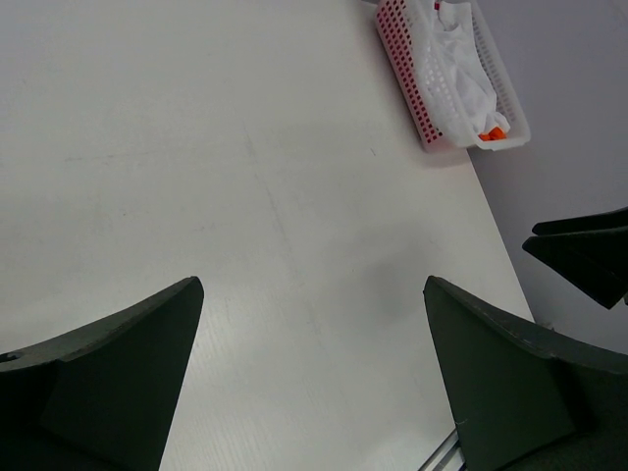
- depth difference (the spot at (532,280) farther than the spot at (275,451)) (centimetres): 41.5
- depth to the spot at (456,272) (centimetres): 63.4
- dist the spot at (532,280) to the spot at (118,76) (centimetres): 81.3
- straight-line distance the spot at (501,71) to the spot at (456,272) (centimetres): 42.2
- the spot at (118,76) range from camera (centimetres): 38.4
